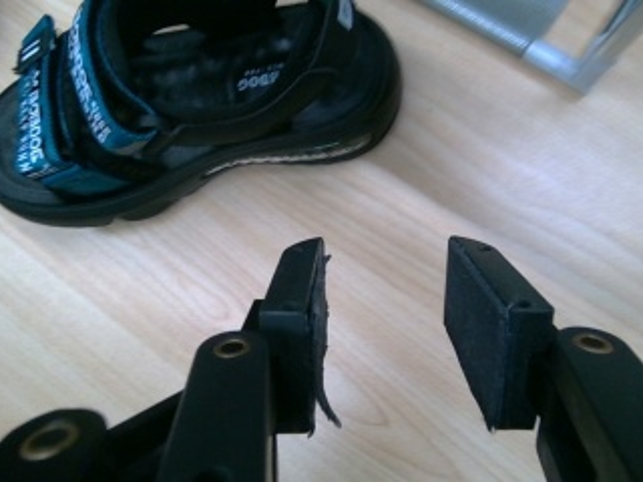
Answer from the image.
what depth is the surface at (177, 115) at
approx. 15.0 cm
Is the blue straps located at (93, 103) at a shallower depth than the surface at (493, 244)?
yes
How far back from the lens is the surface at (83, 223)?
approx. 20.7 cm
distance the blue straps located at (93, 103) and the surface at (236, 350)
approx. 10.7 cm
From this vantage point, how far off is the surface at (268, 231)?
approx. 21.5 cm
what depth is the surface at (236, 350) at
approx. 7.2 cm
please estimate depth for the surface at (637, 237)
approx. 19.2 cm
